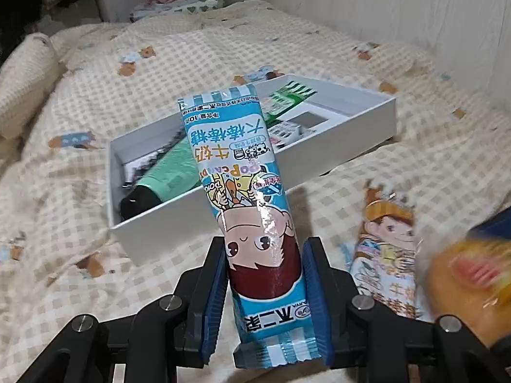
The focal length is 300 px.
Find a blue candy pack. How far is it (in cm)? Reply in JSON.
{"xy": [225, 128], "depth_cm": 13.6}
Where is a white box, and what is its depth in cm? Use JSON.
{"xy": [152, 233], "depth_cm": 18.8}
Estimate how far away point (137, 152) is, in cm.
34.5
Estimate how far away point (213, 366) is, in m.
0.117
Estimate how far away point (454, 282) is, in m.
0.110
